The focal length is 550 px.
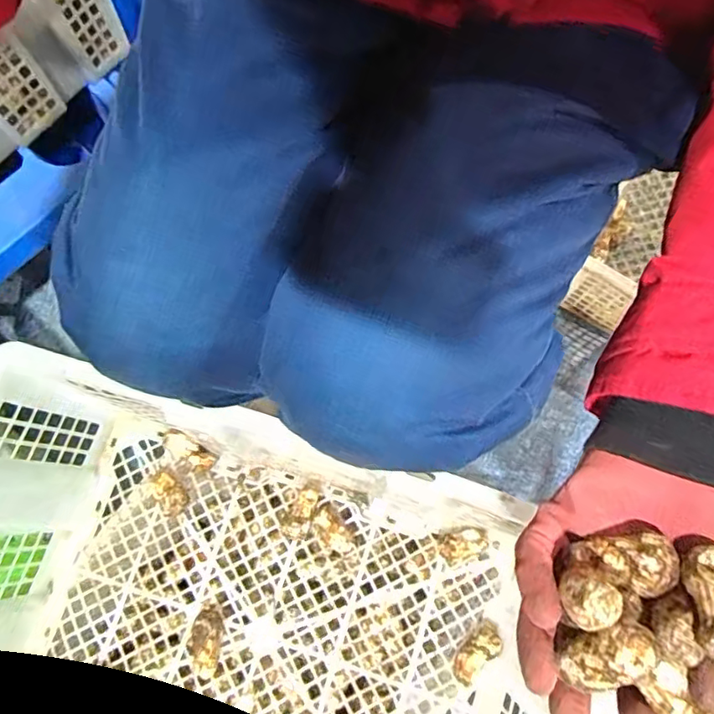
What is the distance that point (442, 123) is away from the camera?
26.9cm

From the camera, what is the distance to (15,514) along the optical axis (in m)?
0.448

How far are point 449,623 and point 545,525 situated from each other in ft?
0.860

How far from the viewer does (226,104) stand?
0.292 metres

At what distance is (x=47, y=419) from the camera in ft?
1.500

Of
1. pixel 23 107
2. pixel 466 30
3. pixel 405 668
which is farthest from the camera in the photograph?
pixel 23 107

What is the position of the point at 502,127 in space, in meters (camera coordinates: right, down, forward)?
(0.071, -0.112, 0.271)

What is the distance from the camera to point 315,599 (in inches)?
19.85

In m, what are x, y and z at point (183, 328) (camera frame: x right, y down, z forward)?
(-0.090, -0.015, 0.289)

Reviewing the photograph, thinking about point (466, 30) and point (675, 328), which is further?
point (466, 30)

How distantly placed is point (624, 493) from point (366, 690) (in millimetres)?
335

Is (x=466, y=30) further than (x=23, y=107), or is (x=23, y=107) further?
(x=23, y=107)

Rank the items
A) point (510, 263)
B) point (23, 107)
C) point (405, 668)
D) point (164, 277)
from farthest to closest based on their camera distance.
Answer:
1. point (23, 107)
2. point (405, 668)
3. point (164, 277)
4. point (510, 263)

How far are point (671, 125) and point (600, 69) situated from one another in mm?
50

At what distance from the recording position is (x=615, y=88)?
30.7 cm

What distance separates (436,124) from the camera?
269 mm

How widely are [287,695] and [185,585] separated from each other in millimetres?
132

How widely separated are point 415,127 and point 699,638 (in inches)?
10.20

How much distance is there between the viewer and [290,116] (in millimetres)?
310

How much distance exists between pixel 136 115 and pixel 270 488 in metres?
0.345

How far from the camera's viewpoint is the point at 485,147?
0.264 m

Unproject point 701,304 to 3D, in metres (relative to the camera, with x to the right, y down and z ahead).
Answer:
(0.163, -0.025, 0.262)

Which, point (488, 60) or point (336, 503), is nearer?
point (488, 60)
